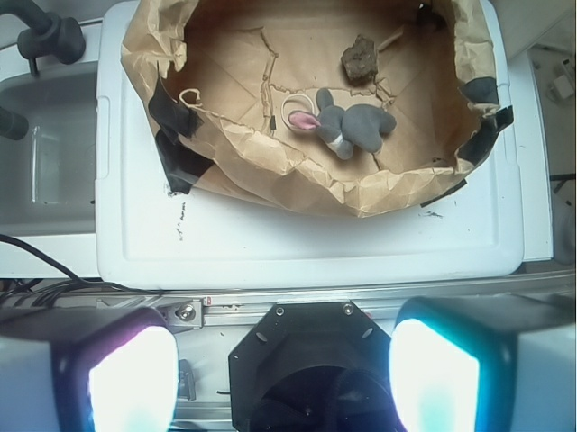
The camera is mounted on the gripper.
### Range to the spot at 431,240? Report lengths in metres. Just the number.
0.294

### How far away from the viewer does the brown crumpled paper basin at 270,157 sit? Report lengths in metres. Just the number.
0.174

### How far are the spot at 178,261 and the brown crumpled paper basin at 270,157 from each other? Report lengths in metres. Just the number.
0.174

### Determine the distance from the spot at 239,234 to the spot at 348,238. Report lengths in metres. Just the number.
0.108

### How far is the spot at 157,240 located from the spot at 431,240? Report lengths in metres. Just the number.
0.277

### Tell me the distance from the camera to the spot at 178,261. Report lengths in metres. Just the number.
0.298

### Straight-line distance, the spot at 13,283 to the spot at 424,129? Report lengths in metres. Just the number.
0.472

